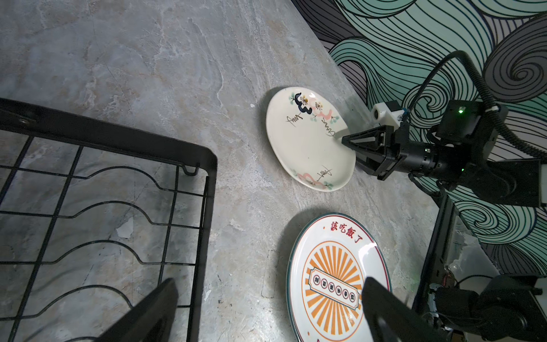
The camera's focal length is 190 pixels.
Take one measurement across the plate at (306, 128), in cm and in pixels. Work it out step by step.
Physical span ≈ 20.0 cm
Edges: (281, 89), (339, 188)
Span in the image = sqrt((339 - 281)^2 + (188 - 89)^2) = 115 px
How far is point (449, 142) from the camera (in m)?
0.32
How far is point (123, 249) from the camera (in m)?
0.19
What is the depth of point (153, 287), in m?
0.20
